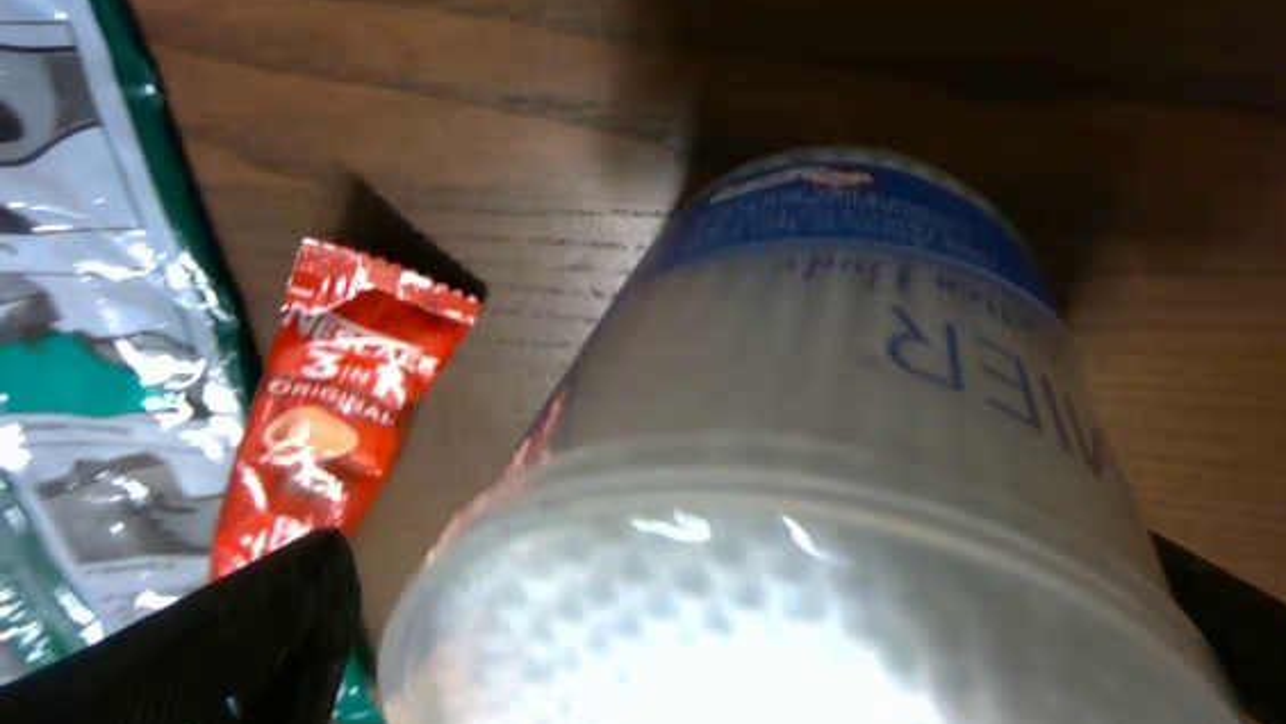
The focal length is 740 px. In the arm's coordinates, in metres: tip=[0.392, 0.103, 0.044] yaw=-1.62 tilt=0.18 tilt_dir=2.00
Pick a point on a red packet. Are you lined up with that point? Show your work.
Red packet: at (376, 324)
Going straight down, the gripper lands at: (770, 364)
Offset right in the picture ≈ -0.077 m
Offset up in the picture ≈ 0.006 m
Picture right, in the arm's axes = (cos(yaw), sin(yaw)) = (cos(-1.62), sin(-1.62)) = (-0.049, -0.999)
Picture up, in the arm's axes = (-sin(yaw), cos(yaw)) = (0.999, -0.049)
Move = offset right · picture right + offset up · picture up = -0.077 · (-0.049, -0.999) + 0.006 · (0.999, -0.049) = (0.010, 0.077) m
Target = tip + move = (0.392, 0.103) + (0.010, 0.077) = (0.402, 0.180) m
Distance to move = √(0.010² + 0.077²) = 0.078 m
Lined up (within 0.02 m)? 0.078 ≥ 0.02, so no
